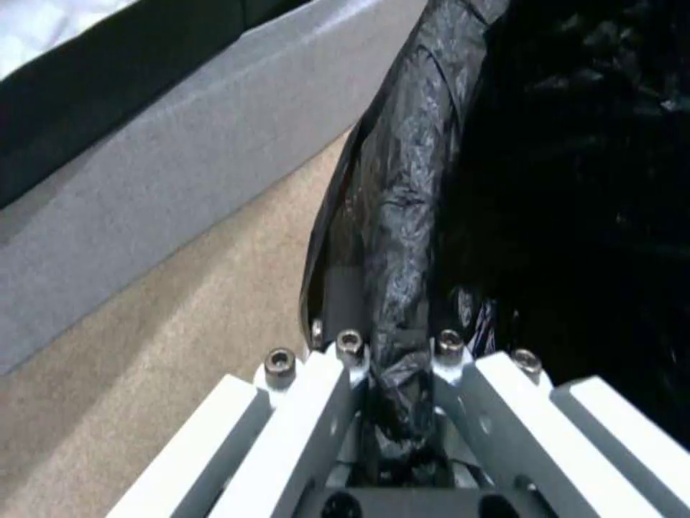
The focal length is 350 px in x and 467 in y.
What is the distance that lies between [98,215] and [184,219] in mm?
110

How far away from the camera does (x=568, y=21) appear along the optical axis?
0.525ft

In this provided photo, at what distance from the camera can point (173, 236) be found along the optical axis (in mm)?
485

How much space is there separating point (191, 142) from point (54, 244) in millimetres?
163

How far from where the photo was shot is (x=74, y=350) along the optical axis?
0.43 m

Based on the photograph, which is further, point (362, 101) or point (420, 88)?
point (362, 101)

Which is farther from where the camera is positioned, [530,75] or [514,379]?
[530,75]

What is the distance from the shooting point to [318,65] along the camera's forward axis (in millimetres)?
511

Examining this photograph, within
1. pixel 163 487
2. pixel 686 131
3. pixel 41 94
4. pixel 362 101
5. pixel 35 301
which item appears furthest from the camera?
pixel 362 101

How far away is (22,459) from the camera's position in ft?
1.25

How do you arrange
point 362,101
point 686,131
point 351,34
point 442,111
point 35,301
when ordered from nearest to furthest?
point 442,111
point 686,131
point 35,301
point 351,34
point 362,101

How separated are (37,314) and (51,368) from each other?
0.190ft

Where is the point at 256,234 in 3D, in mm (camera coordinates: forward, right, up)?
(541, -134, 27)

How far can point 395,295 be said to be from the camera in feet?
0.30

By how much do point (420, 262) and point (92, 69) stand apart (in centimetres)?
32.1

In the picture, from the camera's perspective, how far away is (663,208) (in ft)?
0.59

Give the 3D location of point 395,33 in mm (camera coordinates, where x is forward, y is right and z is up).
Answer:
(623, 92, 299)

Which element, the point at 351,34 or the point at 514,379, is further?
the point at 351,34

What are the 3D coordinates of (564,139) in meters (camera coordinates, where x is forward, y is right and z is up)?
(0.192, 0.121, 0.049)

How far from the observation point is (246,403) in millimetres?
76

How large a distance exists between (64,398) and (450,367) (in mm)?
491

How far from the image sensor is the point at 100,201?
0.38 metres

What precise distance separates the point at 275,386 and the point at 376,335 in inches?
1.08
